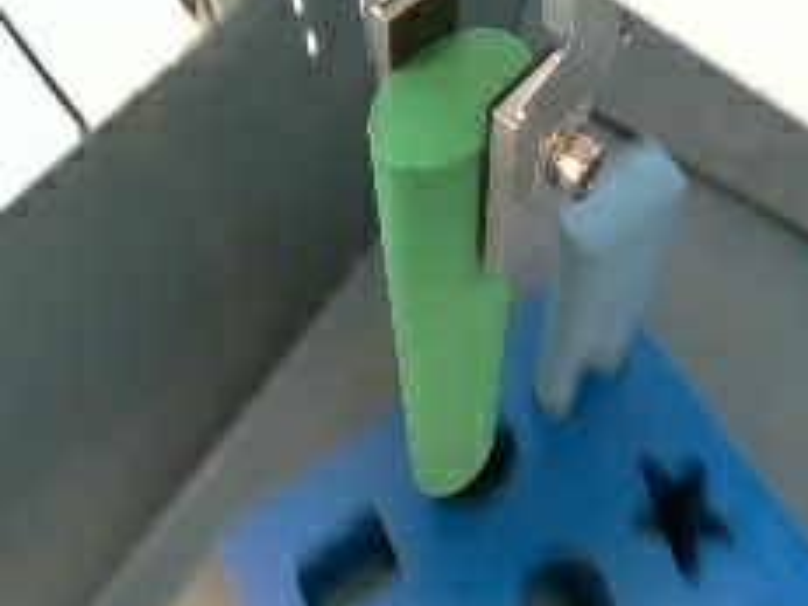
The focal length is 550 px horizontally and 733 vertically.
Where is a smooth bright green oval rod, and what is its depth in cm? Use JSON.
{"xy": [431, 120], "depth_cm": 12.2}
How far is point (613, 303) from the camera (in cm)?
23.9
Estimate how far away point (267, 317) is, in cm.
33.9
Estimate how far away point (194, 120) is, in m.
0.275
